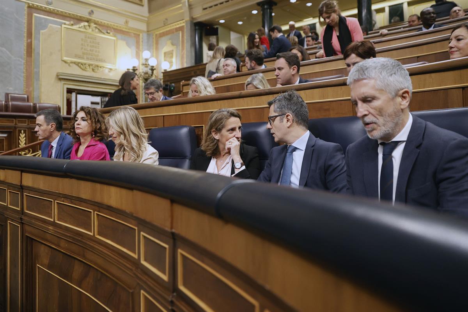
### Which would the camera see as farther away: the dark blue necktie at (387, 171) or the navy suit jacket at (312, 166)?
the navy suit jacket

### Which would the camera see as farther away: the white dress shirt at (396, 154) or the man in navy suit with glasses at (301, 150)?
the man in navy suit with glasses

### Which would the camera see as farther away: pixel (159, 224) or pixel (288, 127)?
pixel (288, 127)

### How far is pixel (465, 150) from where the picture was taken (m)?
roughly 2.39 m

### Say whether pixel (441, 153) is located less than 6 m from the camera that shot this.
yes

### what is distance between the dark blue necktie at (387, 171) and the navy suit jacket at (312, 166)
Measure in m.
roughly 0.74 m

